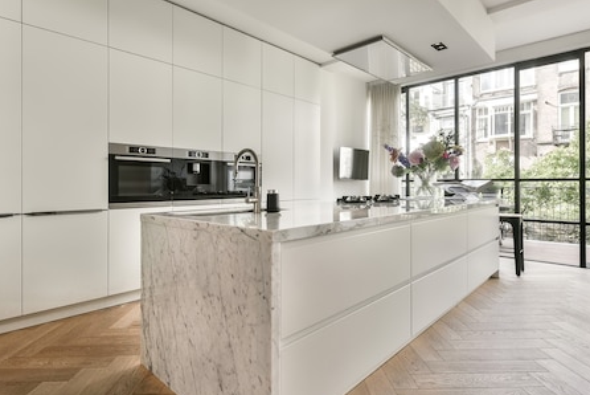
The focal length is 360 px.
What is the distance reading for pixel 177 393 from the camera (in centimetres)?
161

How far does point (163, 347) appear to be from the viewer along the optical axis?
1.70 metres

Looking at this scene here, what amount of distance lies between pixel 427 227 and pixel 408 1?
4.76 ft

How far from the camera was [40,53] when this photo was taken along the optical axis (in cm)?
240

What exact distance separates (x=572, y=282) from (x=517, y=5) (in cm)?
270

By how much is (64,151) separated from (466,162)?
16.0 ft

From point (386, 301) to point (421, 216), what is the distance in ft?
1.83

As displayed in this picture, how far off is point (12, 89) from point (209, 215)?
5.68 ft

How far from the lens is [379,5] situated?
2330 millimetres

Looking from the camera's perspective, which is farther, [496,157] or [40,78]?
[496,157]

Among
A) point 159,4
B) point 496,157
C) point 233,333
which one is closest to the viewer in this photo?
point 233,333

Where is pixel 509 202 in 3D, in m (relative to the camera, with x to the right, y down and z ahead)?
(2.83, 0.05, 4.81)

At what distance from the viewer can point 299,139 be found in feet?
14.9

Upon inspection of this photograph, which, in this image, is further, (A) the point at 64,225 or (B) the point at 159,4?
(B) the point at 159,4

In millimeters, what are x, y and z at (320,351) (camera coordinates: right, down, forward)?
(98, 588, 1420)

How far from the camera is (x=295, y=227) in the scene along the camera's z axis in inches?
48.4

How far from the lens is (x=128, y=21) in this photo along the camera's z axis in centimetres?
286

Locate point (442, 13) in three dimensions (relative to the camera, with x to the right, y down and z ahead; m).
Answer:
(1.03, -1.29, 2.49)

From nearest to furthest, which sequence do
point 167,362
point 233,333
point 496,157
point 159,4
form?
point 233,333 < point 167,362 < point 159,4 < point 496,157

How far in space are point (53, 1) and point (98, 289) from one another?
209 centimetres

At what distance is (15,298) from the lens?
235cm

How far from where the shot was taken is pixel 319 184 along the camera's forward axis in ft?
16.2

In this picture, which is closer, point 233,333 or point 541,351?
point 233,333
